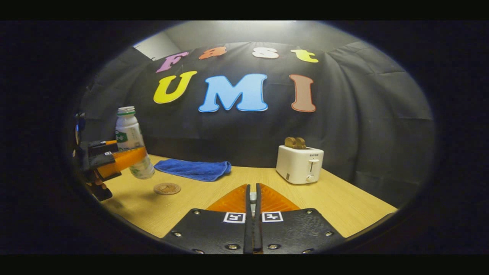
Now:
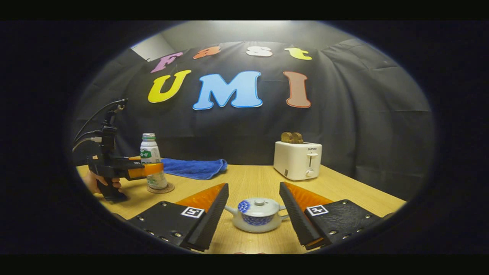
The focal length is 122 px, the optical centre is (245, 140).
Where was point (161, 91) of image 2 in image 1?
[167, 92]
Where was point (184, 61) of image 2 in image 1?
[189, 61]
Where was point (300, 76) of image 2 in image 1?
[306, 80]
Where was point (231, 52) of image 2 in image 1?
[237, 53]
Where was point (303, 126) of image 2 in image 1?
[306, 131]
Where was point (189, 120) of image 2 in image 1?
[195, 122]
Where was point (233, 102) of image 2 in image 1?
[238, 105]
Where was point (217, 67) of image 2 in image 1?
[223, 69]
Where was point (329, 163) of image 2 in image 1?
[331, 168]
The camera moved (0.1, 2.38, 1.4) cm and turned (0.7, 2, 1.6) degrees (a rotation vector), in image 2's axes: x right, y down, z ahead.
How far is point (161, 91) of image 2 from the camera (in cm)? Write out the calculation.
In image 1: (167, 92)
Lens distortion: too large to triangulate
Depth by eye ≈ 60.2 cm
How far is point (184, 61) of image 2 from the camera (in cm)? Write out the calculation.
In image 1: (189, 61)
Lens distortion: too large to triangulate
Depth by eye ≈ 64.4 cm
